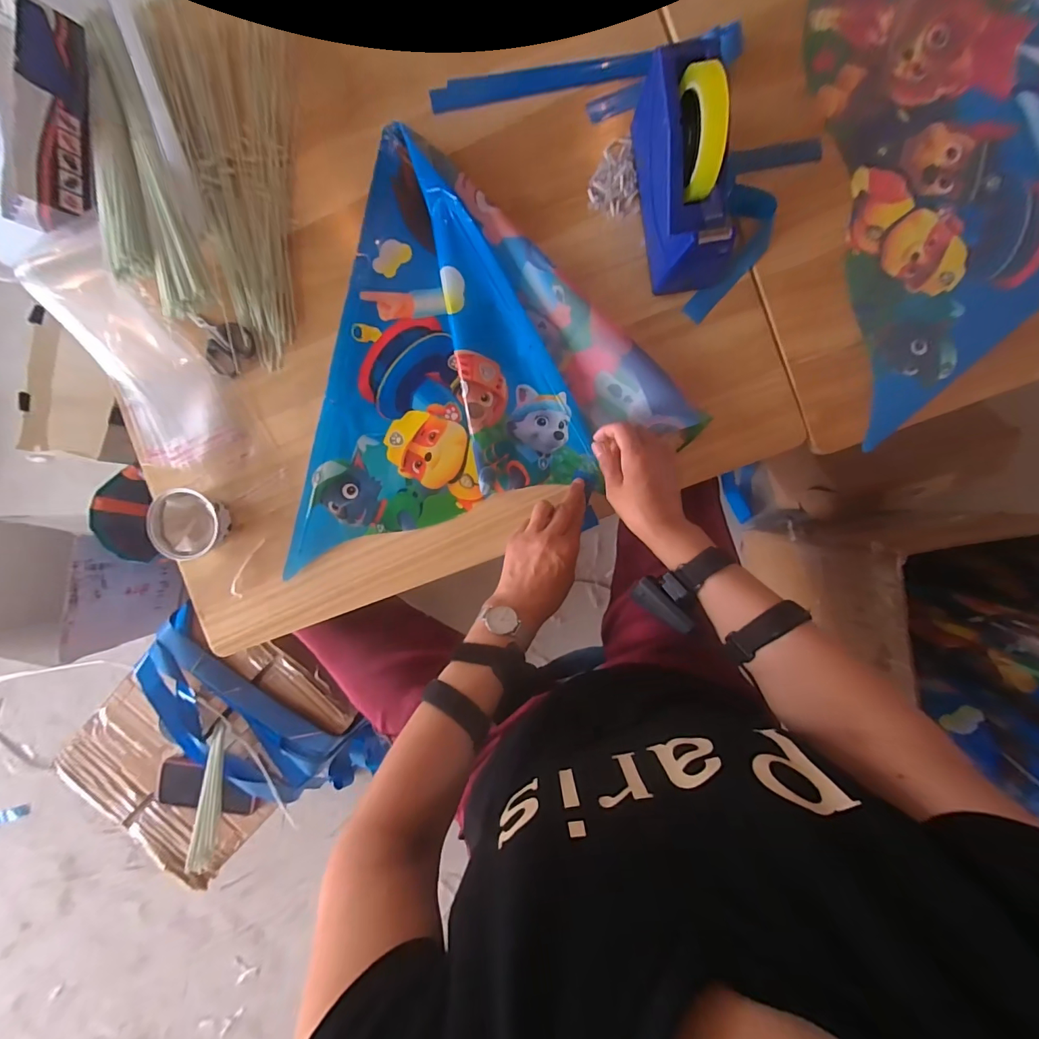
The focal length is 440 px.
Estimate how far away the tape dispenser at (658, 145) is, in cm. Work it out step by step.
Opposite edges: (671, 44), (692, 291)
Actual size ≈ 26.3 cm
Size in the image = √((692 − 671)² + (291 − 44)²) = 248 px
Depth = focal length × actual size / size in the image = 440 × 26.3 / 248 = 46.7 cm
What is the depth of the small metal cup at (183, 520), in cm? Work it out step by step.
Opposite edges: (146, 525), (231, 525)
Actual size ≈ 10.2 cm
Size in the image = 231 − 146 = 85 px
Depth = focal length × actual size / size in the image = 440 × 10.2 / 85 = 52.8 cm
